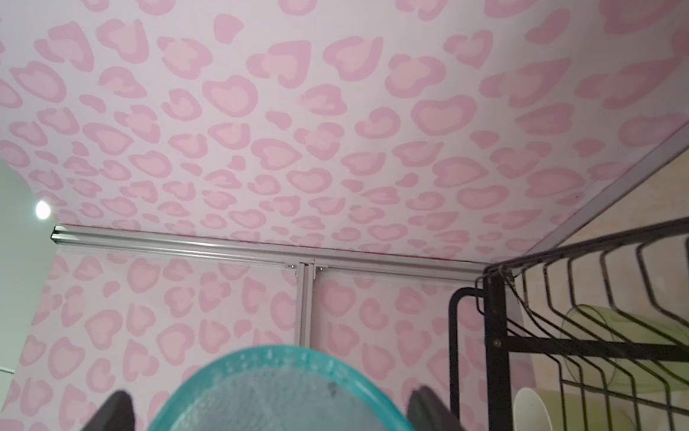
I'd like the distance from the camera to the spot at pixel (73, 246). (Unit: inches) 30.7 in
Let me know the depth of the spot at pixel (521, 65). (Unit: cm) 44.9 cm
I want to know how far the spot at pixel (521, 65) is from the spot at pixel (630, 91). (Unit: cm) 12.2 cm
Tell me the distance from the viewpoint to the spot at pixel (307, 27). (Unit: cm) 40.4 cm
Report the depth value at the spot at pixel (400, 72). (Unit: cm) 45.6 cm
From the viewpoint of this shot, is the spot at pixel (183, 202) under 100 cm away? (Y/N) Y
